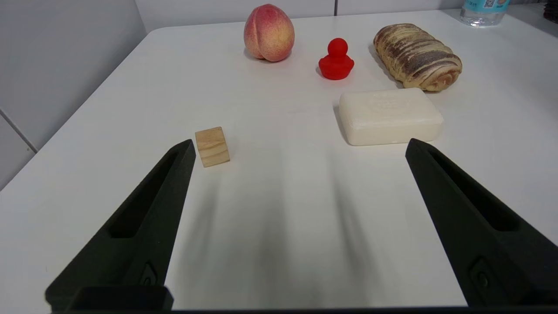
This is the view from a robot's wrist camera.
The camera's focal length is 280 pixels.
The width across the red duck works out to 36 mm.
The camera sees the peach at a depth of 379 mm.
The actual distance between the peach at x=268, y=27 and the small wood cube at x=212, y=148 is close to 219 mm.
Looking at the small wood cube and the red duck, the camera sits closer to the small wood cube.
